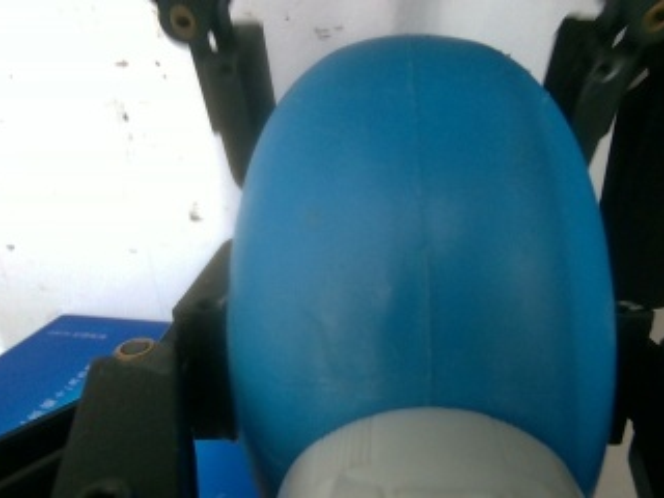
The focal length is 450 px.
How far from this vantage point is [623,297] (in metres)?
0.384

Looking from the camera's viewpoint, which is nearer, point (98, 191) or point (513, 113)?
point (513, 113)

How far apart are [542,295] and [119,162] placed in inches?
11.96

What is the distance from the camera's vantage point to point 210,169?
294 mm

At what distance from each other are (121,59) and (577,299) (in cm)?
29.7

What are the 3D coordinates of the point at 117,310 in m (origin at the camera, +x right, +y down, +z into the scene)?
(-0.165, 0.047, 0.351)

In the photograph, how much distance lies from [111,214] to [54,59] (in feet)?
0.336

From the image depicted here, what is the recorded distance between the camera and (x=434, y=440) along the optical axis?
5.2 centimetres

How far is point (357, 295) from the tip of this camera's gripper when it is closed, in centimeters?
5.4

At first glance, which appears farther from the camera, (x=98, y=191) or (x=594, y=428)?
(x=98, y=191)

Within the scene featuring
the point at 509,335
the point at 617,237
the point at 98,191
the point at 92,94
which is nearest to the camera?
the point at 509,335

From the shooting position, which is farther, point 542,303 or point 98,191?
point 98,191

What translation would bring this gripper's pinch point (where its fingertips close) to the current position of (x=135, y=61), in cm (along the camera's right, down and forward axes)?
(-13.2, -12.1, 16.3)

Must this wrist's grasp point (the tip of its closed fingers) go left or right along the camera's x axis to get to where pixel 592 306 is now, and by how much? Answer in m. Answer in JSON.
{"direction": "right", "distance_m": 0.023}

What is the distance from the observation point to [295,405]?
62 mm

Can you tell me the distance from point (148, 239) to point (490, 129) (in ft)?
0.985

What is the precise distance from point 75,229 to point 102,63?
0.394 feet

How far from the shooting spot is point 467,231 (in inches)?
2.36

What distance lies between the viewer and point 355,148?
6.4 cm

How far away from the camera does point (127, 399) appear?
0.206 ft

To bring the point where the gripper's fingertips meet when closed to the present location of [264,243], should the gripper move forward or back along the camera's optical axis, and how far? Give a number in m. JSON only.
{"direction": "back", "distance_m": 0.048}

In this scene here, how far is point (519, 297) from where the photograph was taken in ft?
0.195

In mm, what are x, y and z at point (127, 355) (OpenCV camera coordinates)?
(-32, 17, 72)

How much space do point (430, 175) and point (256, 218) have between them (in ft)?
0.085

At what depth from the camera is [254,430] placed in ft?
0.221

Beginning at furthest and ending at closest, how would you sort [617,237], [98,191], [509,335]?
[617,237], [98,191], [509,335]

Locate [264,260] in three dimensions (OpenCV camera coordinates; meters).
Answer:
(-0.010, 0.002, 0.065)
